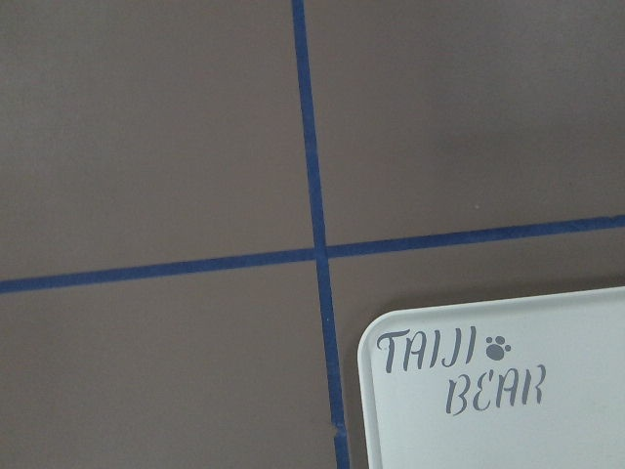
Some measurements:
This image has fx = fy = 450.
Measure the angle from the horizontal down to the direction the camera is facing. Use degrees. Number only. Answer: 86
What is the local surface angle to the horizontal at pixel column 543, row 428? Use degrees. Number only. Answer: 1
